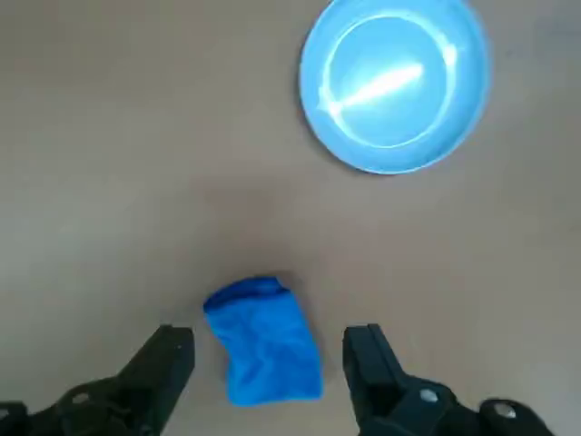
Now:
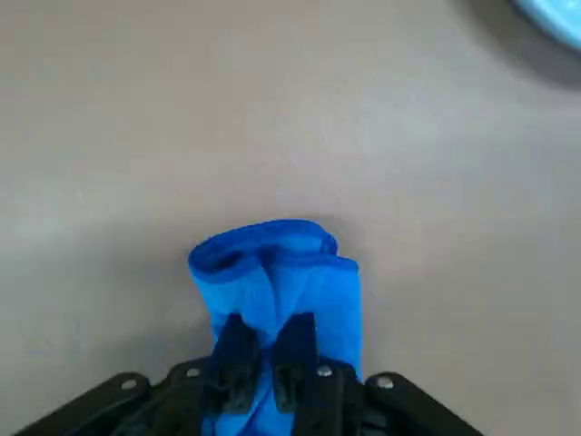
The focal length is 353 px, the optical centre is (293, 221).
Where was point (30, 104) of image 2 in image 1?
[142, 227]
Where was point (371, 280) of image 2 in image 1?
[298, 275]
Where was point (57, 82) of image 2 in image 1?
[151, 216]
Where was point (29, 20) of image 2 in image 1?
[135, 193]
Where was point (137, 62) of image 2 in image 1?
[182, 202]
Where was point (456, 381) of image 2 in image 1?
[344, 311]
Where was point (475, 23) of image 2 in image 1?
[325, 158]
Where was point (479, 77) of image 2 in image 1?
[331, 181]
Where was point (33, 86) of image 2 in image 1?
[142, 220]
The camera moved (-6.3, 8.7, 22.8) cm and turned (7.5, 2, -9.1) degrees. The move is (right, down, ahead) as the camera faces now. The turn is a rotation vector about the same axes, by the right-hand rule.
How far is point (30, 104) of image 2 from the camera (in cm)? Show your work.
In image 1: (142, 227)
Lens distortion: small
Corrected for the turn = (142, 227) rotated by (-7.5, -2, 9.1) degrees = (123, 248)
Shift in y = 248 - 104 = 144 px
Pixels from centre = 248 - 221 = 27 px
Depth = (focal length * move down - pixels from centre * move ahead) / shift = (353 * 8.7 - 27 * 22.8) / 144 = (3071.1 - 615.6) / 144 = 2455.5 / 144 = 17.1 cm
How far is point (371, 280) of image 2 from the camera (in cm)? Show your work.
In image 1: (298, 275)
Lens distortion: small
Corrected for the turn = (298, 275) rotated by (-7.5, -2, 9.1) degrees = (273, 323)
Shift in x = 273 - 371 = -98 px
Pixels from centre = 273 - 293 = -20 px
Depth = (focal length * move right - pixels from centre * move ahead) / shift = (353 * (-6.3) - (-20) * 22.8) / (-98) = (-2223.9 - (-456)) / (-98) = -1767.9 / (-98) = 18.0 cm
